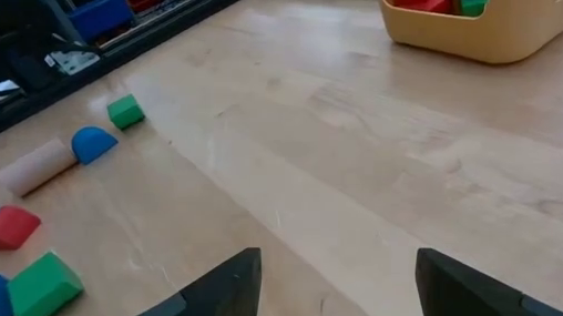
- With focus locked on the plain wood cylinder at (42, 163), does the green cube at (44, 286) sit in front of the focus or behind the focus?
- in front of the focus
- If a depth image from this camera shows near things brighter, would the plain wood cylinder at (42, 163) appear brighter than the green cube at (44, 286)?
- no
- Seen from the wrist camera, if the gripper carried a box over to the plain wood cylinder at (42, 163), which way would the gripper move, right or left?
- left
- With columns numbered from the right edge, is the column shift that would bring the green cube at (44, 286) to the centre positive or negative?
- negative
- If y counts upward from the bottom of the image, does max(y of the green cube at (44, 286), y of the plain wood cylinder at (42, 163)) equal the y of the green cube at (44, 286)?
- no
